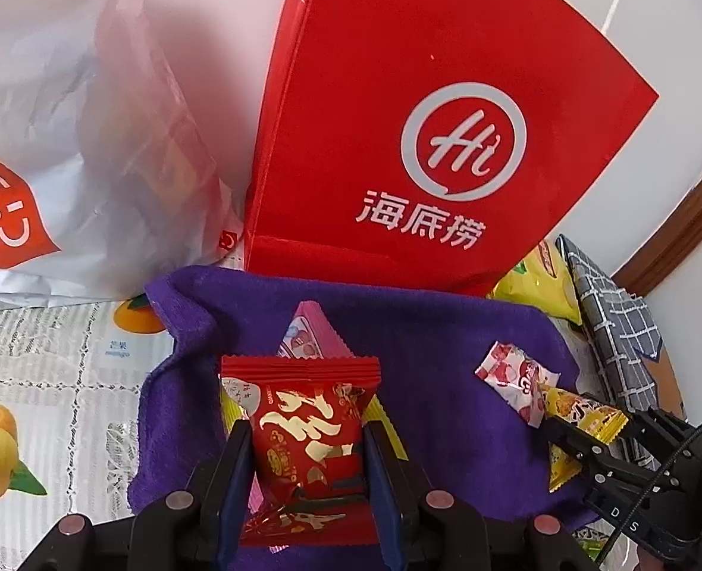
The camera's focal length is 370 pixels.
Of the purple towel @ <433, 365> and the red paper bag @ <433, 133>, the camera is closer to the red paper bag.
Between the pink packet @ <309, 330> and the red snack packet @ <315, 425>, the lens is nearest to the red snack packet.
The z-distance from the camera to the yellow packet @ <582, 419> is 20.1 centimeters.
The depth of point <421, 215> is 24.5 centimeters.
